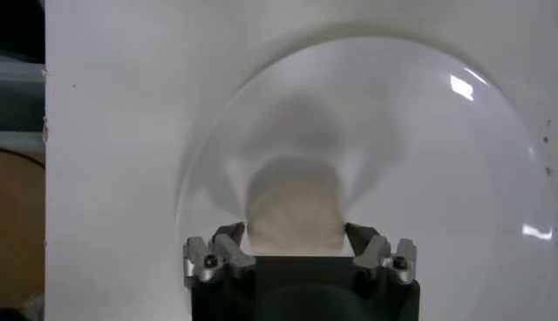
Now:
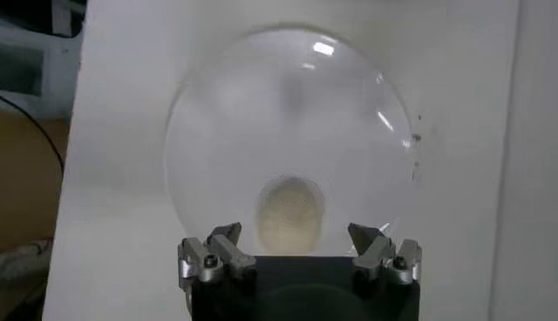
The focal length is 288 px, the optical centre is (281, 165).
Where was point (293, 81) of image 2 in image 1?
[355, 112]
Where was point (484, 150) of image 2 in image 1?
out of view
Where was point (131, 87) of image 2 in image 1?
[122, 152]
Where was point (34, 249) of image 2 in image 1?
hidden
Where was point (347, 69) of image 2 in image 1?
[436, 82]
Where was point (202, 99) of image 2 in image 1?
[225, 159]
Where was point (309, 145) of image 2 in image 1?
[384, 202]
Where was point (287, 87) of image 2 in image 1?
[347, 122]
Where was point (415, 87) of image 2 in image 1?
[533, 92]
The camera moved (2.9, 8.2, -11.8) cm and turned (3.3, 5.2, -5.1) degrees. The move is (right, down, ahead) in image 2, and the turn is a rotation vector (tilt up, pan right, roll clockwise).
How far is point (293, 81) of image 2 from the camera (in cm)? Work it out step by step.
In image 1: (355, 112)
Lens distortion: small
With the camera's turn undone = (355, 112) rotated by (-3.3, -5.2, 5.1) degrees = (331, 135)
Shift in y = 135 − 81 = 54 px
Pixels from centre = 135 − 165 = -30 px
Depth = (focal length × move down − pixels from centre × move ahead) ÷ shift = (288 × 8.2 − (-30) × (-11.8)) ÷ 54 = (2361.6 − 354) ÷ 54 = 2007.6 ÷ 54 = 37.2 cm
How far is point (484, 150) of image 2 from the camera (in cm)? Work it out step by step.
In image 1: out of view, so can't triangulate
Depth by eye ≈ 46.4 cm
